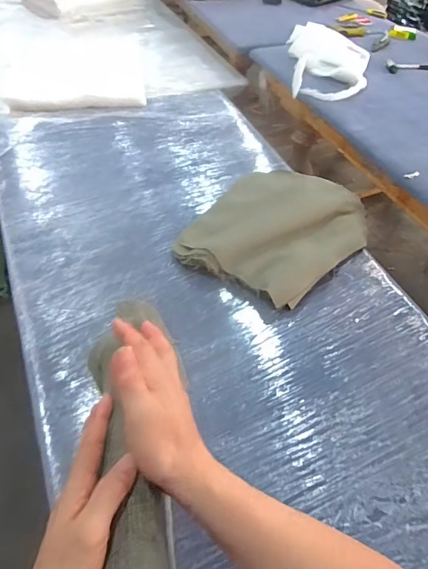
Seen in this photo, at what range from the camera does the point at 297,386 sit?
0.961m

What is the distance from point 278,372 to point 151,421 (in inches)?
24.95

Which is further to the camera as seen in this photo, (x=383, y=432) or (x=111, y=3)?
(x=111, y=3)

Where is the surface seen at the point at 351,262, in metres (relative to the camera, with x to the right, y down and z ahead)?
(0.396, -0.067, 1.204)

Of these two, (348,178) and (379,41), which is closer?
(379,41)

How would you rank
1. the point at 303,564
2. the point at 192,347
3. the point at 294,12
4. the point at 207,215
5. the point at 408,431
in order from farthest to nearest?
the point at 294,12
the point at 207,215
the point at 192,347
the point at 408,431
the point at 303,564

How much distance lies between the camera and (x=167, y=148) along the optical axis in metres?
1.573

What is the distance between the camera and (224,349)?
1043mm

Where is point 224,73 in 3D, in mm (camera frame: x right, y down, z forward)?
(54, -994, 1964)

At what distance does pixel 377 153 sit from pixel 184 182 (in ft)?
2.119

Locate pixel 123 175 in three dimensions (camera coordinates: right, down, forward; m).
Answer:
(-0.288, -0.368, 1.470)

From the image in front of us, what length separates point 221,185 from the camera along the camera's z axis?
1.412 metres

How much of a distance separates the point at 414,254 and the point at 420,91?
0.884 meters

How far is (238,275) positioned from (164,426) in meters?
0.737

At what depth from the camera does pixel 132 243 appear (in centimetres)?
124.7

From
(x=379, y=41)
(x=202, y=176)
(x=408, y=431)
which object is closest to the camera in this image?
(x=408, y=431)

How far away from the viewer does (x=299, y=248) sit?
3.803 feet

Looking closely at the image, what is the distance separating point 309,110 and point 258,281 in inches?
34.41

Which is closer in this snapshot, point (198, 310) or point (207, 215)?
point (198, 310)

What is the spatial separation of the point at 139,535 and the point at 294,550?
127 millimetres

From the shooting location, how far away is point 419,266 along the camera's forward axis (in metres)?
2.200

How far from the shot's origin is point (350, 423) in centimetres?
90.3

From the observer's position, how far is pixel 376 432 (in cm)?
88.7
